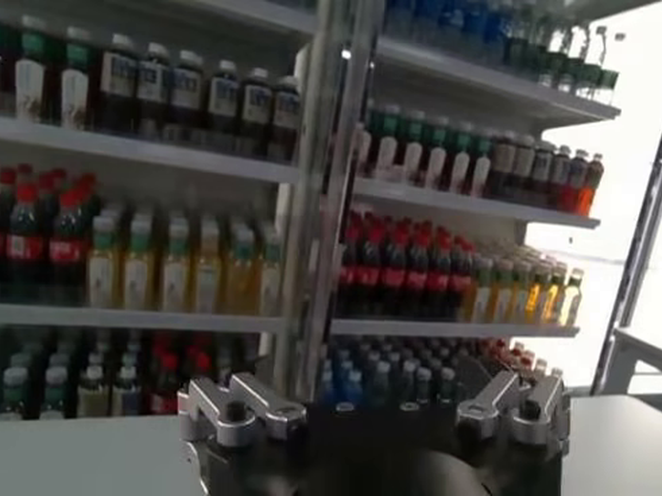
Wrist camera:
Depth comparison of the spot at 201,374 and the spot at 537,88: the farther is the spot at 537,88.
From the lens, the spot at 359,86 is about 91.7 cm away.
The spot at 359,86 and the spot at 537,88 are 61.0 cm apart.
Relative to the camera, the spot at 185,201 sits at a depth of 123.1 cm.
Of the spot at 483,281 and the spot at 333,219, the one sitting further away is the spot at 483,281.
The distance from the camera to the spot at 192,221 is 107.7 cm.
